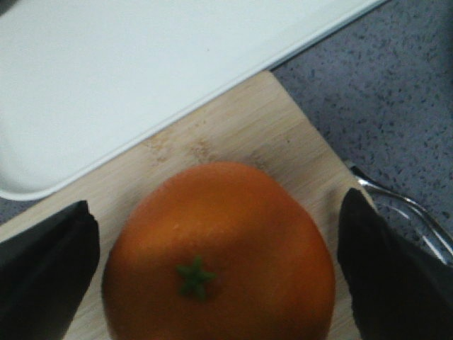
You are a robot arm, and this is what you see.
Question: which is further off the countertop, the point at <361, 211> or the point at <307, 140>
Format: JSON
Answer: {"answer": "point at <361, 211>"}

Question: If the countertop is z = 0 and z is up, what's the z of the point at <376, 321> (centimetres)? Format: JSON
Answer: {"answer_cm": 6.8}

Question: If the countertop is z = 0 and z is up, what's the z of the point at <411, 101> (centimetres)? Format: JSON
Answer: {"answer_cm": 0.0}

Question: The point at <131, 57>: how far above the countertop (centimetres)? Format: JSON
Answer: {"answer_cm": 0.0}

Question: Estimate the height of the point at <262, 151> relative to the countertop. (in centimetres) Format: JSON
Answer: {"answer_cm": 1.5}

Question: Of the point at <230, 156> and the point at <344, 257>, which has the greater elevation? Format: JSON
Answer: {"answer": "point at <344, 257>"}

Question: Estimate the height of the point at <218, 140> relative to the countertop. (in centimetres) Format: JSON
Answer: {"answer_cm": 1.5}

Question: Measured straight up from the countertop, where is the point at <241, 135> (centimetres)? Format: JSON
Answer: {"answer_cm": 1.5}

